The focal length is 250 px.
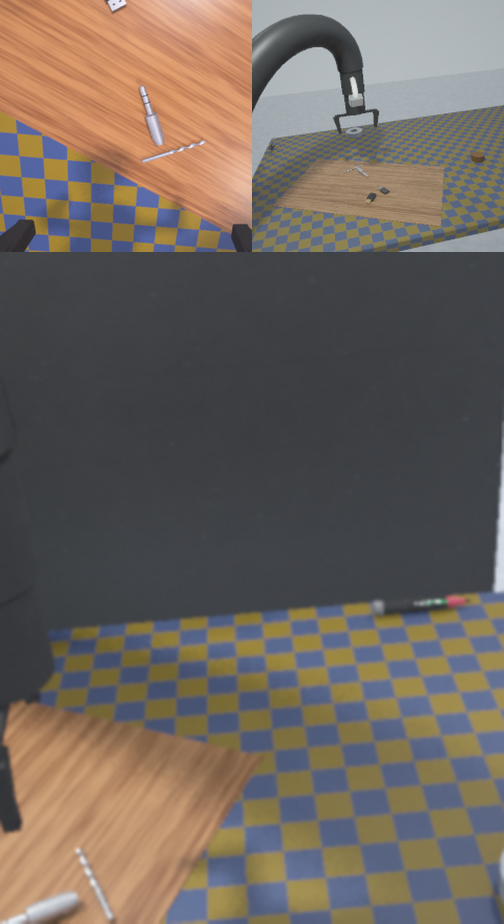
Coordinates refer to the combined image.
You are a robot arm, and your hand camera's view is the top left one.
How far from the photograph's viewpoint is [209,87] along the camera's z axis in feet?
0.777

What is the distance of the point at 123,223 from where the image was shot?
299mm

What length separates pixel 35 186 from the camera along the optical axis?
0.974 feet

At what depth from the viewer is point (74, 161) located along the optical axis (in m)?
0.281

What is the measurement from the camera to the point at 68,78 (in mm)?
252

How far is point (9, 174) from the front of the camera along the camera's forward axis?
29.6 cm

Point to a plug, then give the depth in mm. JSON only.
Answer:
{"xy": [153, 118], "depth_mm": 241}

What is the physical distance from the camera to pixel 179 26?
224mm

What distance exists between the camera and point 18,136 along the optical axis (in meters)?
0.280
